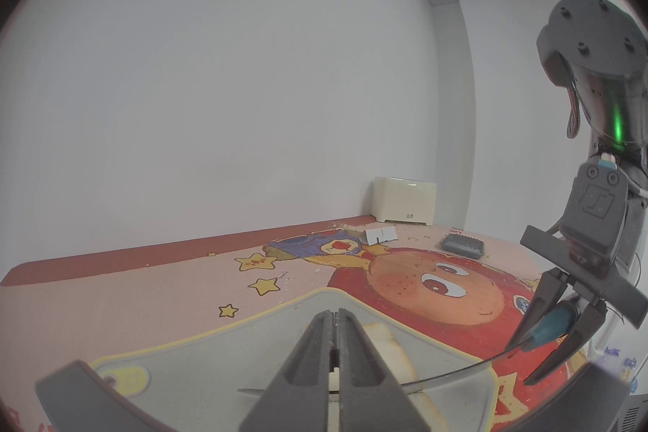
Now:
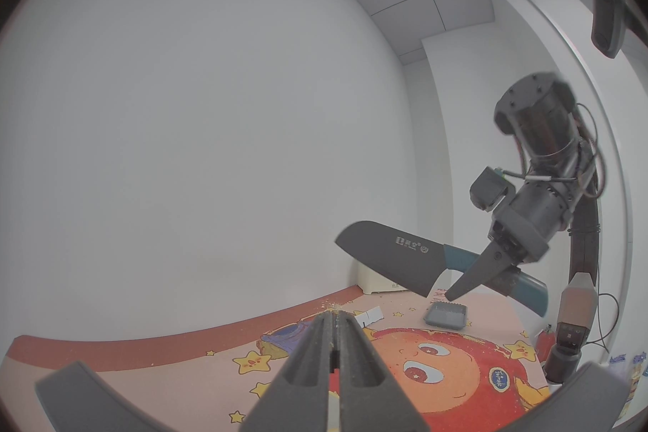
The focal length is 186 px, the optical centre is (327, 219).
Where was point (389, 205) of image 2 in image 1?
[408, 141]
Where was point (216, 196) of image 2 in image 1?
[227, 97]
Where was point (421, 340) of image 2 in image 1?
[438, 260]
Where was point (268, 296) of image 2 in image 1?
[278, 209]
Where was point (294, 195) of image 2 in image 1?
[310, 106]
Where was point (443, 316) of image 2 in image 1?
[459, 246]
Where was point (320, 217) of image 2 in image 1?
[336, 135]
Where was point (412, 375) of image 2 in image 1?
[431, 286]
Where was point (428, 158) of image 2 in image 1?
[453, 102]
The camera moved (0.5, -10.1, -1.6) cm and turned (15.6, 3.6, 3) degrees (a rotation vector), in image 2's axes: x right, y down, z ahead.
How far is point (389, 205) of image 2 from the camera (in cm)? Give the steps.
Same point in image 1: (408, 141)
Lens distortion: too large to triangulate
Depth ≈ 101.0 cm
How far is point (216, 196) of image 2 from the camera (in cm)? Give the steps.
Same point in image 1: (227, 97)
Lens distortion: too large to triangulate
Depth ≈ 37.2 cm
